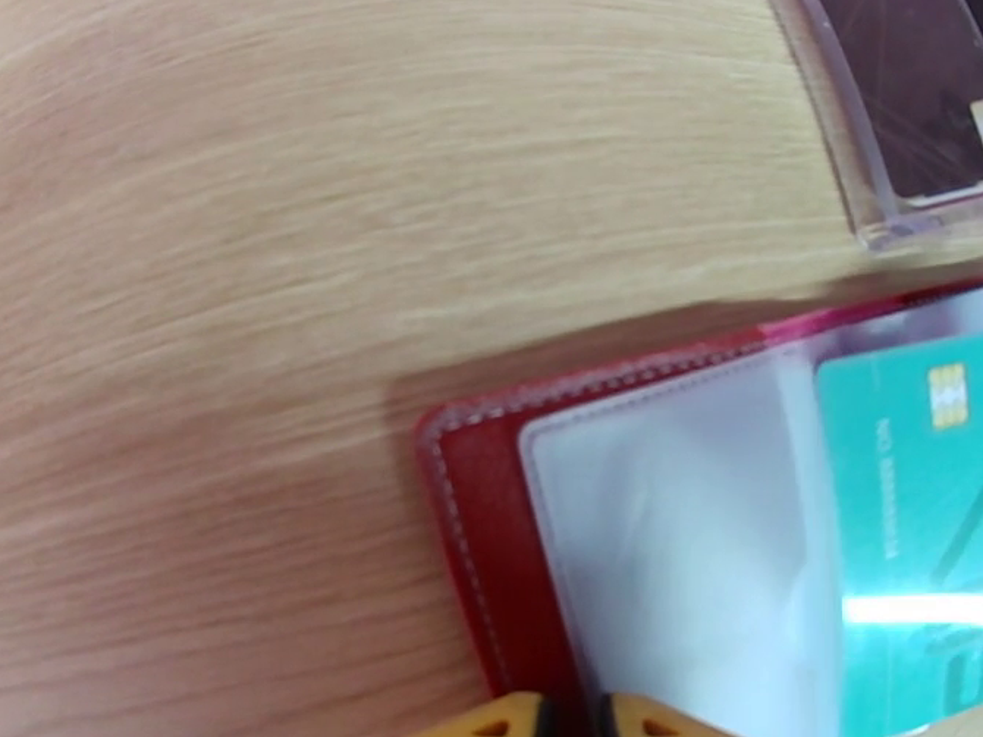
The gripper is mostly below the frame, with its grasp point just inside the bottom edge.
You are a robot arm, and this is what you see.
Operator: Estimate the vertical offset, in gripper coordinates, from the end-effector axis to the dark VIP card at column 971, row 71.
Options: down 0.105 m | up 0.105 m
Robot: up 0.105 m
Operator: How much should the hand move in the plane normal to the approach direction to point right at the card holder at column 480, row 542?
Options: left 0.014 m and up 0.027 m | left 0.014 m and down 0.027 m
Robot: left 0.014 m and up 0.027 m
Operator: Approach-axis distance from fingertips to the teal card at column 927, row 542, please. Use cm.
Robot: 1.9 cm
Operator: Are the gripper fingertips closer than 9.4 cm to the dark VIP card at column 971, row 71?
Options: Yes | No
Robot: No
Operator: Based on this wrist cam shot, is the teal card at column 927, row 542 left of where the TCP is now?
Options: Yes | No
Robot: No
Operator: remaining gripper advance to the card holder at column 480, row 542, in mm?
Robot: 11 mm
